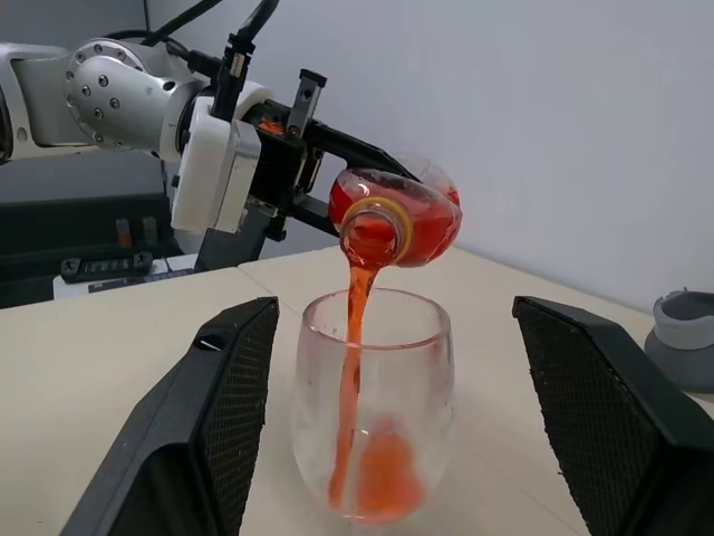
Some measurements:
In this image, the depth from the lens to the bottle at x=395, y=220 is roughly 18.0 cm.
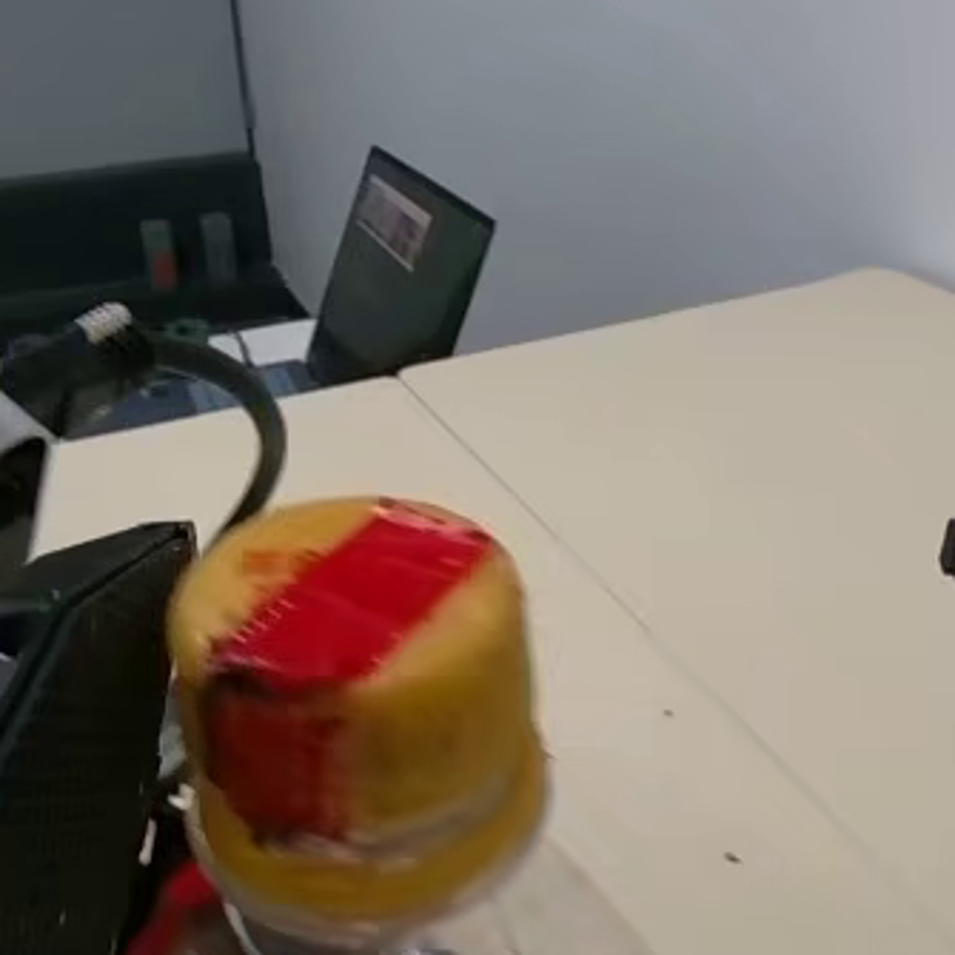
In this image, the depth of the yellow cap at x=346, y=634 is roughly 8.5 cm.
